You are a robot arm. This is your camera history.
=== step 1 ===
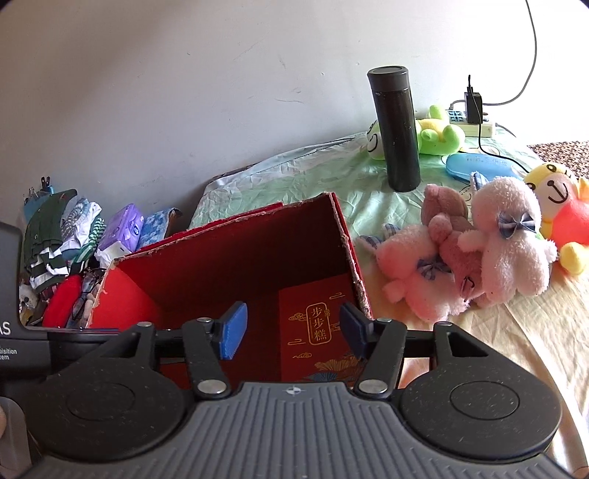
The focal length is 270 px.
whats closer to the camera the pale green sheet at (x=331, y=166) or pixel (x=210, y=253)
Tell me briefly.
Going with pixel (x=210, y=253).

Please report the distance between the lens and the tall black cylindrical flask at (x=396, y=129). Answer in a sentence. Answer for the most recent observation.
The depth is 368 mm.

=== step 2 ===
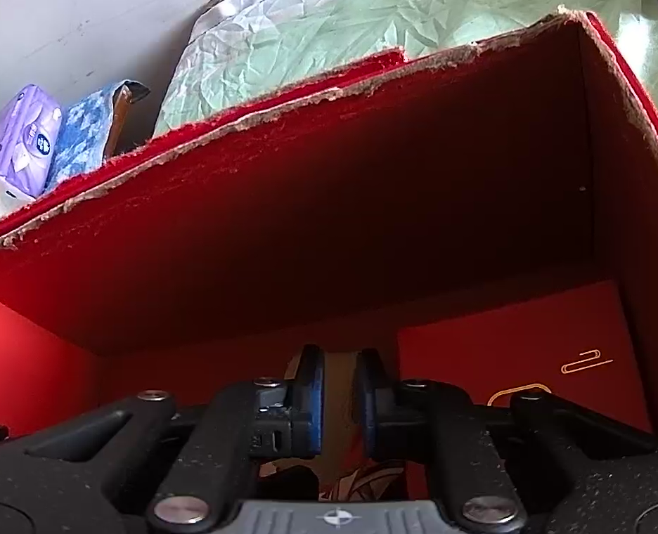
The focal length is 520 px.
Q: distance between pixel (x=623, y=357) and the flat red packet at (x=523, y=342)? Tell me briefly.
Close to 35 mm.

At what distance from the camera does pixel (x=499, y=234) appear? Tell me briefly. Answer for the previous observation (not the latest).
Maybe 196 mm.

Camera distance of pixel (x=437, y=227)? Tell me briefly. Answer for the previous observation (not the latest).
262 mm.

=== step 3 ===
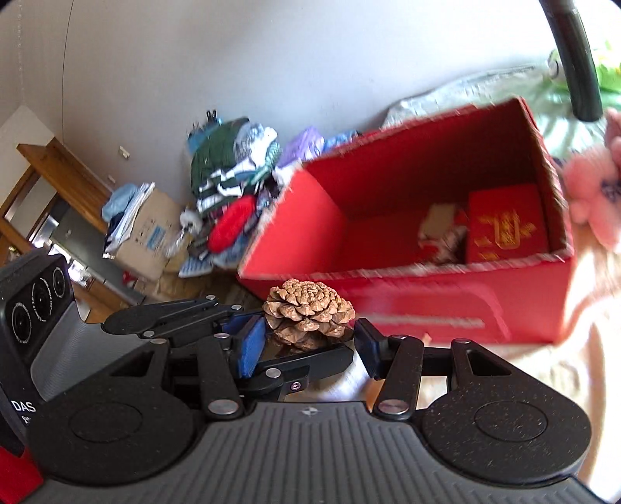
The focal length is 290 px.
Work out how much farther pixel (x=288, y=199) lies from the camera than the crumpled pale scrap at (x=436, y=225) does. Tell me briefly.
50 mm, approximately.

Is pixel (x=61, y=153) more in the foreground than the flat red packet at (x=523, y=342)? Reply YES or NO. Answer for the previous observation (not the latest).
NO.

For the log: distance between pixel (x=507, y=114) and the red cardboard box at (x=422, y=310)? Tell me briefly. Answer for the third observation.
Best guess: 205 mm.

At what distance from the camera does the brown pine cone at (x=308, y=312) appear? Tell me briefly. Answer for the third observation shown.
Approximately 122 mm.

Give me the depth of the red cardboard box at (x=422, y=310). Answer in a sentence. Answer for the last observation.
That's 199 mm.

